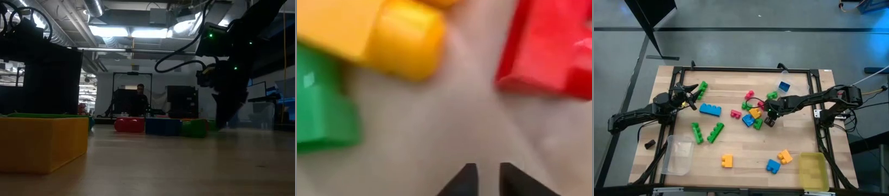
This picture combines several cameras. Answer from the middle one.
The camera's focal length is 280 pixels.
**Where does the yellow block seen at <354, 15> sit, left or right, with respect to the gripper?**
left

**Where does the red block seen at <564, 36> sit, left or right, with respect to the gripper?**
right

